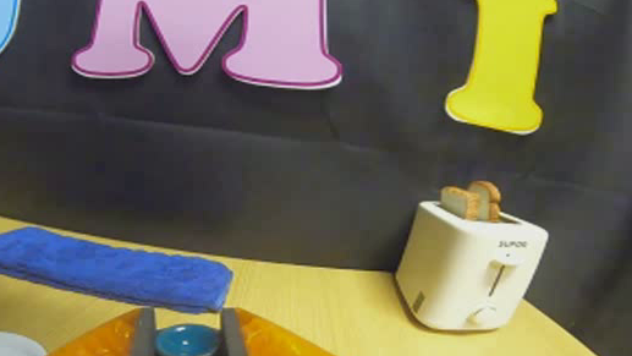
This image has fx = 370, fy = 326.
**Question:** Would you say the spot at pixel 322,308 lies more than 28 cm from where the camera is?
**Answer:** yes

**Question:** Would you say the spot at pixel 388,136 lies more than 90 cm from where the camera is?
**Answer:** no

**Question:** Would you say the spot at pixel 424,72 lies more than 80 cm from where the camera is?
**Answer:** no

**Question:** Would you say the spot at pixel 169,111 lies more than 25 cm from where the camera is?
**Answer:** yes

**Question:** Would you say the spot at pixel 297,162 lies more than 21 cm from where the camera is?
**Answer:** yes

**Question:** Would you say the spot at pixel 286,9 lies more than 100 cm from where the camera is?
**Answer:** no

